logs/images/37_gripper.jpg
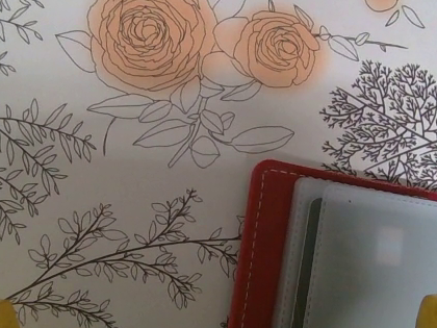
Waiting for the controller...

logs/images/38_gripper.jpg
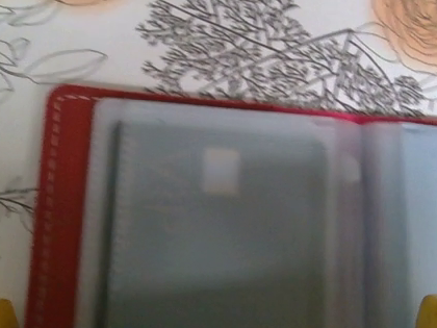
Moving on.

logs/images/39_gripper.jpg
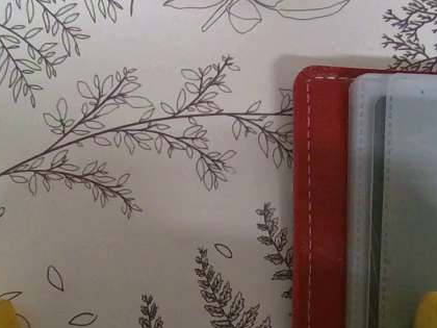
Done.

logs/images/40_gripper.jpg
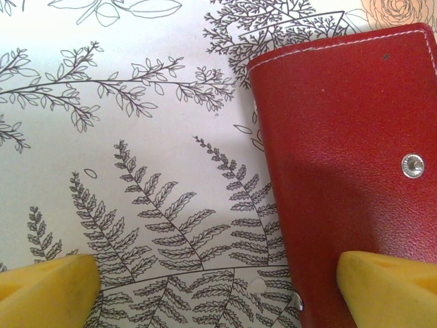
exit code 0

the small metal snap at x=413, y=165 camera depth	9.4 cm
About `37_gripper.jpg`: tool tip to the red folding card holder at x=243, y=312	3.2 cm
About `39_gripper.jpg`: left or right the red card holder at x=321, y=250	right
